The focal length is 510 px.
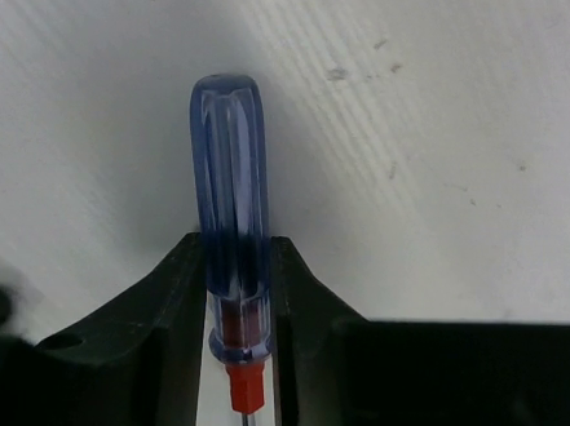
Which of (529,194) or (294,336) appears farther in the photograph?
(529,194)

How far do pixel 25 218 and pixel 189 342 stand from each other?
6.3 centimetres

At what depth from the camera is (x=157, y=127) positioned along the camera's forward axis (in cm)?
13.5

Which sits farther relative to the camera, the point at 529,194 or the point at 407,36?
the point at 529,194

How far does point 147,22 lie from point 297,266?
7.1cm

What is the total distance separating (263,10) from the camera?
127 millimetres

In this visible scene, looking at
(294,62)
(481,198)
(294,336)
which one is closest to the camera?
(294,336)

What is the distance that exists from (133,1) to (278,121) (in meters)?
0.049

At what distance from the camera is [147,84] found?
5.11 inches

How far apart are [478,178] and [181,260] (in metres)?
0.097

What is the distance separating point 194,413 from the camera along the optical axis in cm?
12.8

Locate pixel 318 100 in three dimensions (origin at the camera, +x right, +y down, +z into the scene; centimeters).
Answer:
(0.9, -3.2, 14.0)

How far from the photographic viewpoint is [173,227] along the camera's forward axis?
0.149 m

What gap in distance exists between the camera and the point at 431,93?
14.6 cm

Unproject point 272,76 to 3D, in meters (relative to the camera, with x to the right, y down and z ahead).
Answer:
(-0.004, -0.037, 0.135)

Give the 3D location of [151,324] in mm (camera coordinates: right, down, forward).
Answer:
(-22, 18, 83)

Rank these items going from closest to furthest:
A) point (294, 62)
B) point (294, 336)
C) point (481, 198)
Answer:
point (294, 336), point (294, 62), point (481, 198)

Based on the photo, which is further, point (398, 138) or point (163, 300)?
point (398, 138)

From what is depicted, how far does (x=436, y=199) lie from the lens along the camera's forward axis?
0.161 meters

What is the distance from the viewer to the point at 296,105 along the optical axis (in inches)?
5.50

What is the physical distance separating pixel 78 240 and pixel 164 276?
0.170ft

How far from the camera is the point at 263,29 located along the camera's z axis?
0.424 ft

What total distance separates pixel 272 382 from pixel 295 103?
0.095m
